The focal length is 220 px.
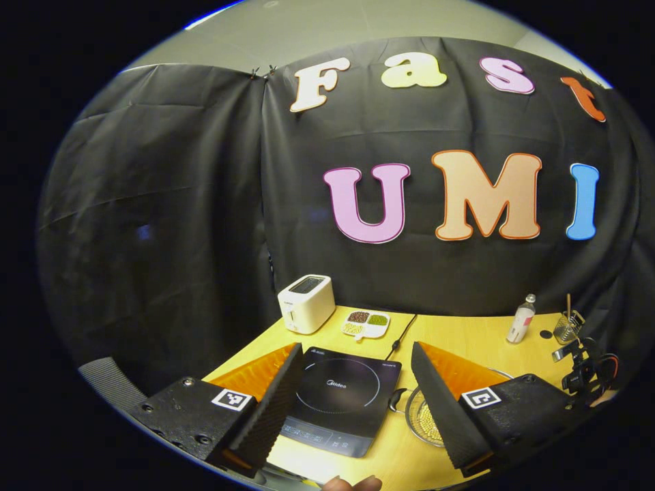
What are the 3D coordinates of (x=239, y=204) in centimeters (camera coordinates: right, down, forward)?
(-34.9, -18.0, 79.9)

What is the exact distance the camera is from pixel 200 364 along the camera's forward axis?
2.029ft

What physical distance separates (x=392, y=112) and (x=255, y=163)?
23.04 inches

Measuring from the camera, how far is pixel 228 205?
2.493ft

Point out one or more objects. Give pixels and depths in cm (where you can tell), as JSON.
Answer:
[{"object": "white toaster", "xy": [306, 303], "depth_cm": 65.1}, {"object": "cord", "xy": [397, 342]}, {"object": "cooktop", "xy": [342, 399], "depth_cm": 35.2}]

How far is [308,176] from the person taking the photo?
0.74m

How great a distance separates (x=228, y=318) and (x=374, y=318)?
56.2 cm

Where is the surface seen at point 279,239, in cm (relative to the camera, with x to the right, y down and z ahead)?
(-20.2, -3.1, 89.7)

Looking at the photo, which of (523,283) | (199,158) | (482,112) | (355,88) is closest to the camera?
(482,112)

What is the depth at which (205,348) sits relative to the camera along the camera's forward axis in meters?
0.65

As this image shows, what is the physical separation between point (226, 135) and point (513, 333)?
4.120ft

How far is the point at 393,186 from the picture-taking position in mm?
601

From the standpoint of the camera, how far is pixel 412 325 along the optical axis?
63.4 cm

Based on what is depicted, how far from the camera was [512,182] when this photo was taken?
411mm

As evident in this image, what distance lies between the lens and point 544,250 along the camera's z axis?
41.3 centimetres

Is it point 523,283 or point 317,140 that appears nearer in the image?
point 523,283

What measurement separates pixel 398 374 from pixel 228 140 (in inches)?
40.60

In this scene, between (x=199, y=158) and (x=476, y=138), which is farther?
(x=199, y=158)
